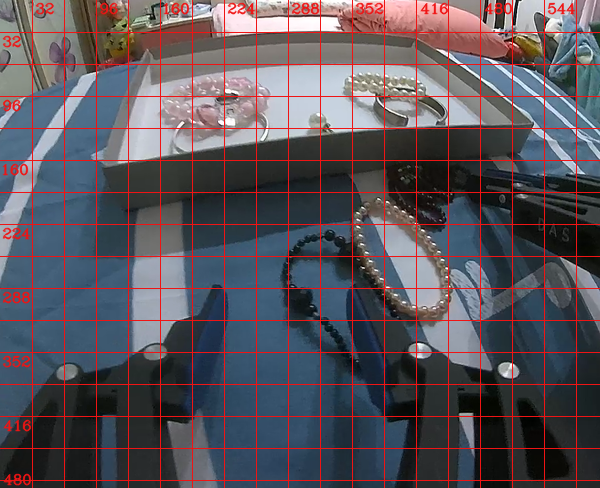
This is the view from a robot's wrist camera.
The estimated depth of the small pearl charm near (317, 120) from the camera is 20.6 cm.
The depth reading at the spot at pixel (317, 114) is 20.6 cm.
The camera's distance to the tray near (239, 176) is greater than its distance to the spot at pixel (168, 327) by 3.8 cm.
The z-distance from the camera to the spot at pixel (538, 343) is 12.7 cm.
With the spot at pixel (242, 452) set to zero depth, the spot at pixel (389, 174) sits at 8.9 cm.
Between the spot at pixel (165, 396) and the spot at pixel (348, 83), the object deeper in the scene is the spot at pixel (348, 83).
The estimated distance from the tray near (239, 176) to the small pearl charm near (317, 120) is 7.9 cm.
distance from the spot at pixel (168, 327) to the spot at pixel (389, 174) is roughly 15.3 cm
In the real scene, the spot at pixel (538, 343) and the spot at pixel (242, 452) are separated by 15.7 cm, point to point.
